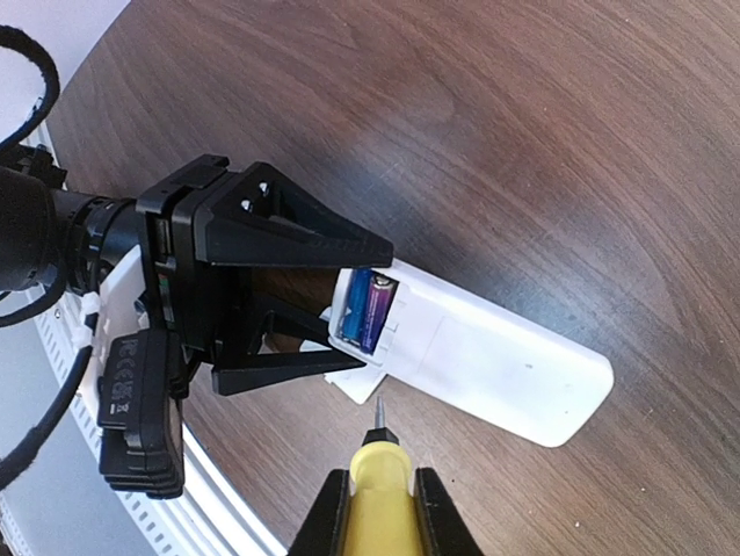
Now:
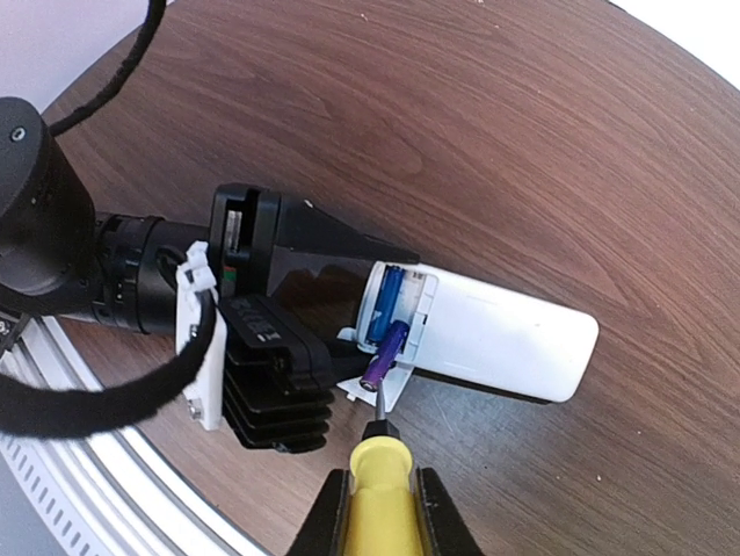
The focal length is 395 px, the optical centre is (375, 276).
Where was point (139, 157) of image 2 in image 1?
[166, 97]
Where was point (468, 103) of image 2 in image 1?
[526, 30]
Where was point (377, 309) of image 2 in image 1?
[348, 306]
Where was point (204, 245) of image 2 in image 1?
[139, 248]
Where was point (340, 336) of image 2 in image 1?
[322, 315]
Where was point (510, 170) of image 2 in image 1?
[568, 125]
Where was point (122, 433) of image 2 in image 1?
hidden
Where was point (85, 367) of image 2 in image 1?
hidden
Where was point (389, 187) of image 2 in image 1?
[407, 138]
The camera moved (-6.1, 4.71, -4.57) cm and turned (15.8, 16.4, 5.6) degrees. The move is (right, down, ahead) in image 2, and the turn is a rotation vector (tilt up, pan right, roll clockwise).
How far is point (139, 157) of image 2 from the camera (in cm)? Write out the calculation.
Same point in image 1: (166, 97)
Lens distortion: too large to triangulate
Estimated depth: about 29.7 cm
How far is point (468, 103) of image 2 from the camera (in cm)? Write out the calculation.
Same point in image 1: (526, 30)
Lens distortion: too large to triangulate
Estimated depth: about 30.7 cm
